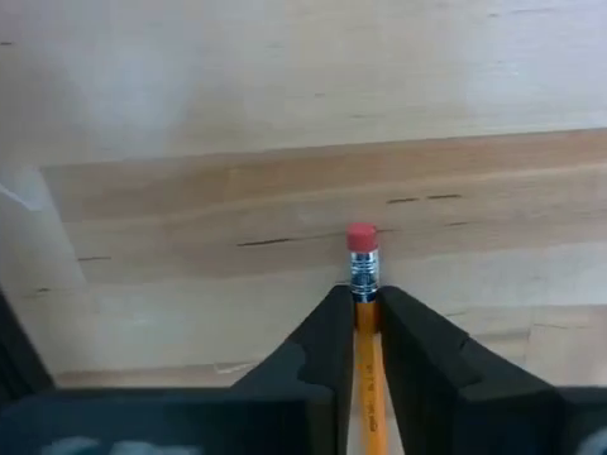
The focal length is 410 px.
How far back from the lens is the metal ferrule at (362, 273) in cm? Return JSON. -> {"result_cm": 9.9}
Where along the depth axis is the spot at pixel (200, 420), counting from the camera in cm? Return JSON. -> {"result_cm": 3.6}
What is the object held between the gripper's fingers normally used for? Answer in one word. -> Writing
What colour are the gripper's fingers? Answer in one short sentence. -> The gripper's fingers are black.
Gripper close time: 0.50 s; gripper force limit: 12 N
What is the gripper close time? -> 0.50 s
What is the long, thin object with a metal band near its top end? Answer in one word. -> Pencil
